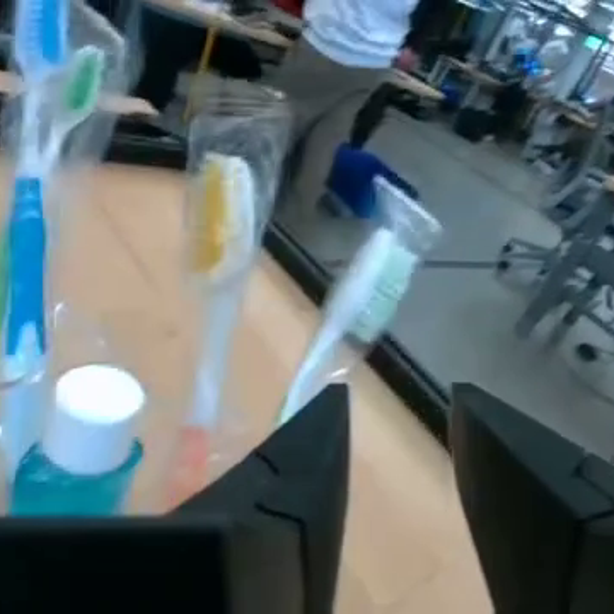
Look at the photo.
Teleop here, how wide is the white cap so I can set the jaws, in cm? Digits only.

2.1

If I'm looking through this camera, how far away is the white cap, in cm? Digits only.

14.4

